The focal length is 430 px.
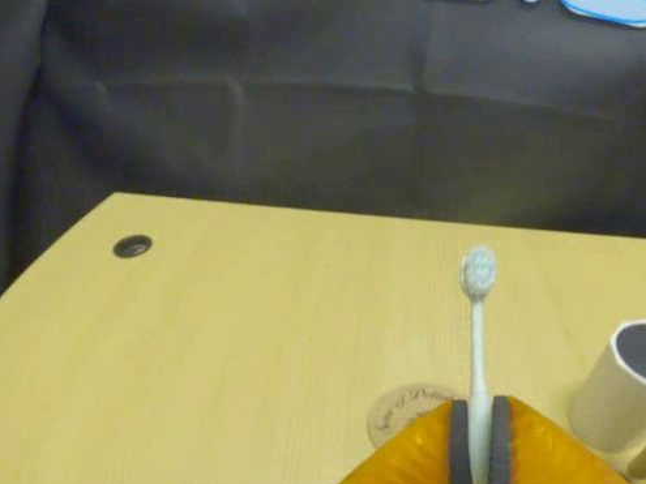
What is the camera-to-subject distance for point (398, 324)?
41.3 cm

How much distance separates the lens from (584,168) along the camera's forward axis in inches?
24.93

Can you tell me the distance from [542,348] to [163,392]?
36.8 centimetres

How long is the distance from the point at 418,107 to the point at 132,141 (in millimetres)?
623

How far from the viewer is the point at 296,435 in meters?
0.302

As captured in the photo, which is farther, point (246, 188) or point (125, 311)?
point (246, 188)

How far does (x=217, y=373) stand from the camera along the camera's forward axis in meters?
0.363

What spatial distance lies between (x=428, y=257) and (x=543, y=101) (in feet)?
1.251

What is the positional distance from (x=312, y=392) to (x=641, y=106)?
28.75 inches

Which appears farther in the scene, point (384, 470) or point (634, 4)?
point (634, 4)

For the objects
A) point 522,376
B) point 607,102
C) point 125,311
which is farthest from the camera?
point 607,102

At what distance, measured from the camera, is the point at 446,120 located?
2.175 feet

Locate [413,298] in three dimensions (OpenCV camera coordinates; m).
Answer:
(0.098, 0.071, 0.450)

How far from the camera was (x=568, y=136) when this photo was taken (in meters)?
0.614

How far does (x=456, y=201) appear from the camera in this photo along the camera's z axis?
73.2cm

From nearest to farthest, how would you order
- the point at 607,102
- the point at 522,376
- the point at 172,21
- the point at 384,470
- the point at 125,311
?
the point at 384,470, the point at 522,376, the point at 125,311, the point at 607,102, the point at 172,21

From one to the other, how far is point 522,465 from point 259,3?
80.1cm

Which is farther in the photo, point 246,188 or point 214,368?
point 246,188

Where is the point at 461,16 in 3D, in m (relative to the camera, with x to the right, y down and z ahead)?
(0.194, -0.425, 0.568)

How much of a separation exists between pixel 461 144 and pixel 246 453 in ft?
2.044

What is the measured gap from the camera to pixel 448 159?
2.287ft

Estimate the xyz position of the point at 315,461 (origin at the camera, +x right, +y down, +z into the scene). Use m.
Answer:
(-0.021, 0.185, 0.279)

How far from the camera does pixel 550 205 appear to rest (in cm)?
68.6
